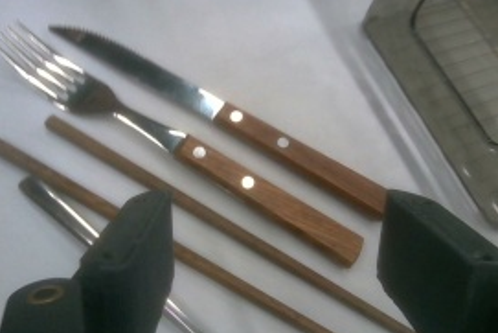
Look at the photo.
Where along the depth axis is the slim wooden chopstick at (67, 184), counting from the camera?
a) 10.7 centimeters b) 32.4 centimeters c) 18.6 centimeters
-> c)
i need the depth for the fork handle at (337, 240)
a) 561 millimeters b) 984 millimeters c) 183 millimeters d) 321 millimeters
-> c)
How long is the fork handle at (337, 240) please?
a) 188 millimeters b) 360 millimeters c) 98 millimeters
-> c)
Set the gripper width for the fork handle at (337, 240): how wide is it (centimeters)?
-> 1.4 centimeters
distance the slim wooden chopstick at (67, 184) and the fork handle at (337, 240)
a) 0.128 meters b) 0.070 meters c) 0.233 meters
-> a)
